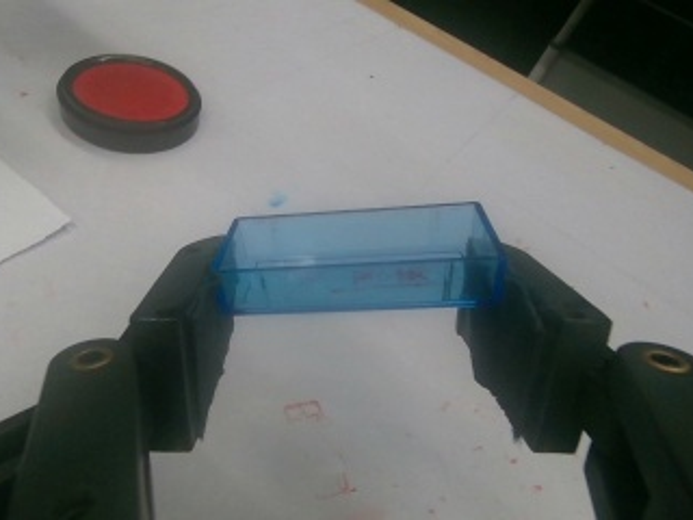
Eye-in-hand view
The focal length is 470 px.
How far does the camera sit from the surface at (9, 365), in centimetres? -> Depth: 14.1 cm.
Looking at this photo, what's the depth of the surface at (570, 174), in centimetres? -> The camera is 33.6 cm from the surface at (570, 174).
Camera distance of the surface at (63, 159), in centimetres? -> 20.3 cm or so.
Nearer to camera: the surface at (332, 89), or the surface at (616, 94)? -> Pretty sure it's the surface at (332, 89).
